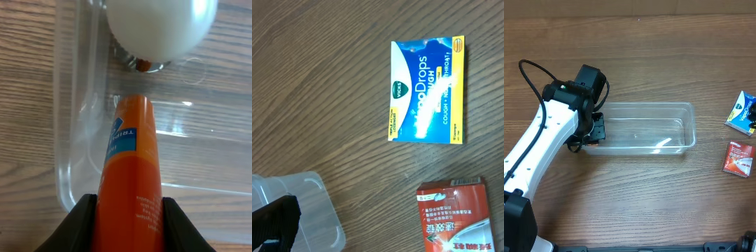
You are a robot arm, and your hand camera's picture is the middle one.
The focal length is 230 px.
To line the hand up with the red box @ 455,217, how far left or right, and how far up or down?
right by 2.0 inches; down by 4.2 inches
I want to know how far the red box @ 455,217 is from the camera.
8.9 inches
